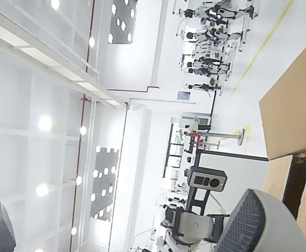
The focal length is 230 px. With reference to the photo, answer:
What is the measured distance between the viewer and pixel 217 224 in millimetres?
382

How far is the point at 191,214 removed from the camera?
0.390 meters

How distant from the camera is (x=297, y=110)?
0.376 metres

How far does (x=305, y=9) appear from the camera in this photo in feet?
8.725

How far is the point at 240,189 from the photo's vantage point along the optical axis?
110.6cm

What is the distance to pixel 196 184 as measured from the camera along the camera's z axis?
0.444 m

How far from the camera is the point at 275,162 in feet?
1.547

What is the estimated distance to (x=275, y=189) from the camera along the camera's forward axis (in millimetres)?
436
